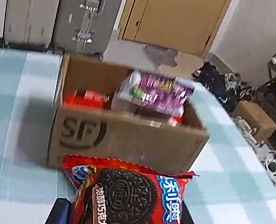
The spot at pixel (135, 11) or the open cardboard box located at (127, 131): which one is farther away from the camera?
Answer:
the spot at pixel (135, 11)
Estimate depth: the spot at pixel (174, 14). Give it in m.
Answer:
2.58 meters
Please report the distance between the lens and the spot at pixel (191, 158). Give it in m.
Answer:
0.41 meters
Using depth, how far is the spot at pixel (155, 216) from the open cardboard box located at (127, 131)? Give it in m.
Answer:
0.28 meters
Along the viewing direction, how far away is the spot at pixel (225, 173)? Give it in m.
Answer:
0.52 meters
